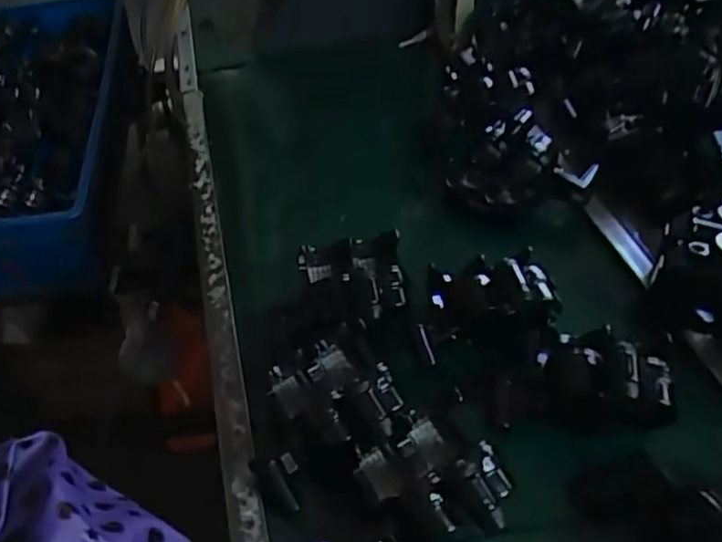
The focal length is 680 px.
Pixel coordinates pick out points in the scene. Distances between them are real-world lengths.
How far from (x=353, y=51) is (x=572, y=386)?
469 millimetres

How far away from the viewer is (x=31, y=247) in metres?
0.694

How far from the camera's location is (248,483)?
37.4 centimetres

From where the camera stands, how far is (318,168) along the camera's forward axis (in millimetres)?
560

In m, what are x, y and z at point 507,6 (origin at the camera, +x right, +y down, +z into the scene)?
(0.146, -0.269, 0.709)

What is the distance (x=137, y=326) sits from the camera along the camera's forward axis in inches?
34.69

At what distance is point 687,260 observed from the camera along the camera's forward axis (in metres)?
0.430

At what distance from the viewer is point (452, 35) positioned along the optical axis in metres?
0.705

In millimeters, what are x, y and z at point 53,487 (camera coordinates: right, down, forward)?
(-124, 88, 261)

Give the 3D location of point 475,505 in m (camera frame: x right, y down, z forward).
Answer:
(0.050, 0.107, 0.323)

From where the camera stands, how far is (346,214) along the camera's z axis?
53.3 centimetres

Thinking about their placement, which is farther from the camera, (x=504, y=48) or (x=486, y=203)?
(x=504, y=48)

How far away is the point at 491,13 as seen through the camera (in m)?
0.702

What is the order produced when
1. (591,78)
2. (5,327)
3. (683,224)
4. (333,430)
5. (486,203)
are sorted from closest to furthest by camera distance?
(333,430) → (683,224) → (486,203) → (591,78) → (5,327)

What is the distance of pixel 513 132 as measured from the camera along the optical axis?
0.520 metres

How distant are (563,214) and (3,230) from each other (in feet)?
1.801

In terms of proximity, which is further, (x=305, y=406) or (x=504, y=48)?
(x=504, y=48)

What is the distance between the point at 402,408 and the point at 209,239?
0.718ft

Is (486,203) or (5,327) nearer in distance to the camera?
(486,203)

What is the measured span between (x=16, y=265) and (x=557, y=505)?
2.018 ft

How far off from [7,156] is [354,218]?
506 millimetres

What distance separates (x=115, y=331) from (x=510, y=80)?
772 millimetres

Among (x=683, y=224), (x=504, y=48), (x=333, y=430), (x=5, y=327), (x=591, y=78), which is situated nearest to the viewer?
(x=333, y=430)
